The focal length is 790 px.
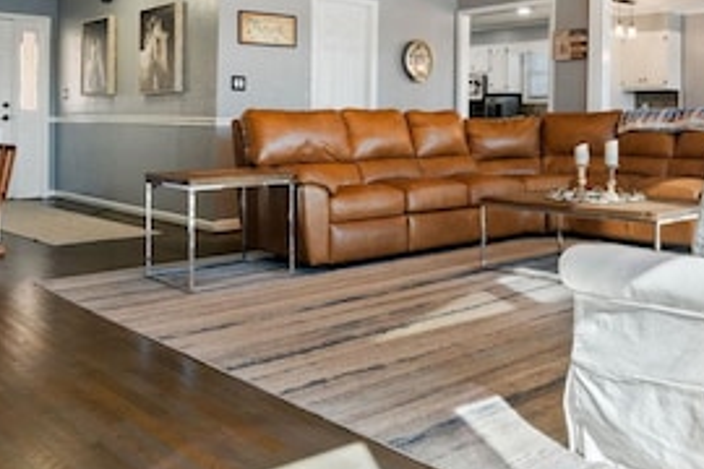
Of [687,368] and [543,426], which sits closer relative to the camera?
[687,368]

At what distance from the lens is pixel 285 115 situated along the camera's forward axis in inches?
215

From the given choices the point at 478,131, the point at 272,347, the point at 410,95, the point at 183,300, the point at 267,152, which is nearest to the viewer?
the point at 272,347

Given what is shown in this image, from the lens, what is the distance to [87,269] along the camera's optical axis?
5.37 m

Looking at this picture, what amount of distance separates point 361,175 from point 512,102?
19.9ft

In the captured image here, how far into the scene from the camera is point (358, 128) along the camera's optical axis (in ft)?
19.1

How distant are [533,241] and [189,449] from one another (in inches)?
147

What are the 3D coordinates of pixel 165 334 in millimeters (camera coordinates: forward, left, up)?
(3723, 747, -400)

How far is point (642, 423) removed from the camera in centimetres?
200

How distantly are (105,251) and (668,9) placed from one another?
23.3ft

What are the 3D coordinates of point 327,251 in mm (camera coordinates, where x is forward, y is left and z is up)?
(4954, 116, -85)

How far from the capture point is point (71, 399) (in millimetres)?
2977

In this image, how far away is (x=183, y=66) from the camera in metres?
7.45

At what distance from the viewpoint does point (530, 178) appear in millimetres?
5812

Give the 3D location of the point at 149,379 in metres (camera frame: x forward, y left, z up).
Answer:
(3.13, 0.67, -0.49)

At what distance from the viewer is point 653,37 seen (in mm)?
9527

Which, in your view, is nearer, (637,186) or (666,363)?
(666,363)

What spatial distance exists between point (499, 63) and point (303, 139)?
21.6 ft

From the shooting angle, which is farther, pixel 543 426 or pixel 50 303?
pixel 50 303

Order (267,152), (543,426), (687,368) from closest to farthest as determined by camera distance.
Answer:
(687,368), (543,426), (267,152)

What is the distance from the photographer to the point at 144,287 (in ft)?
15.6

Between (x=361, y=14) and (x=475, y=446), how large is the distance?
622 cm

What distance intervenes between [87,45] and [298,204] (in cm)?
521
